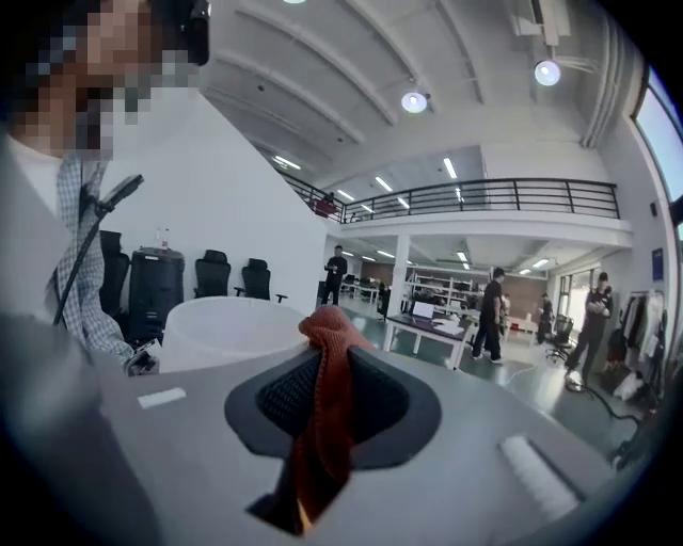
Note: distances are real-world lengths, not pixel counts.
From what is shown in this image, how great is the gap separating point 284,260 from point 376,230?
2588 millimetres

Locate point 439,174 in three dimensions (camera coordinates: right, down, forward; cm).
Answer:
(299.6, -285.1, 399.1)

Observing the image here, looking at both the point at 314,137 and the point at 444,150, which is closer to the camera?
the point at 444,150

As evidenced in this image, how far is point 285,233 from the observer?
2.677m

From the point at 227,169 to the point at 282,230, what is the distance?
4.235 ft

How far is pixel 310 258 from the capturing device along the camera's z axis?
10.294ft

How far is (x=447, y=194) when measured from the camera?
3227 mm

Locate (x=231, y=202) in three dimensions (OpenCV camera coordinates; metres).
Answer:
(-1.548, -0.953, 1.945)

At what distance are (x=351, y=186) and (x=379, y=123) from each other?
8.444 feet

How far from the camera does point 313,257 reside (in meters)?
3.189

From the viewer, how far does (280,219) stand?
8.439 feet

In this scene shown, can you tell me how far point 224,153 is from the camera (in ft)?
5.644

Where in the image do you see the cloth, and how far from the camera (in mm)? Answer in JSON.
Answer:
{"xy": [326, 364], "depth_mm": 95}

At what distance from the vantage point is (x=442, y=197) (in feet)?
10.899

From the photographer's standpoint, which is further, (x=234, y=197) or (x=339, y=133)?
(x=339, y=133)

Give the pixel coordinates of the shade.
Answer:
[231,326]

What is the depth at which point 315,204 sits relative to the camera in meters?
4.642

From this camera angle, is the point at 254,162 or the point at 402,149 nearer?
the point at 254,162

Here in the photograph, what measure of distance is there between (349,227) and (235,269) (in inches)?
140.66
